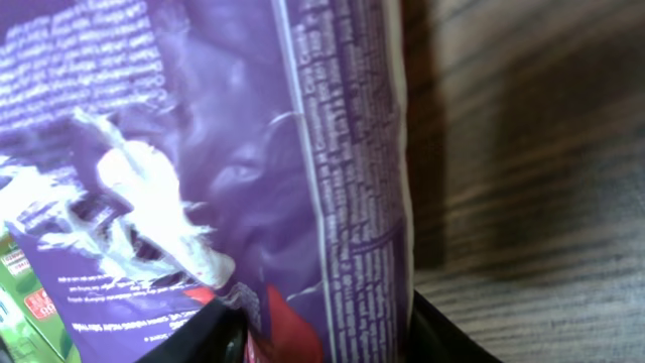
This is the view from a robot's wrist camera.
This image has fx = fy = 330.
Q: Before approaching the green packet at pixel (36, 338), how far must I move horizontally and vertically to be lined up? A rough figure will do. Answer in a sentence.
A: Slide 16 centimetres left and 8 centimetres down.
Q: How far away along the pointing direction is the green packet at pixel (36, 338) from the gripper fingertips? A rough figure will do. Tell me briefly.
A: 5 centimetres along the approach axis.
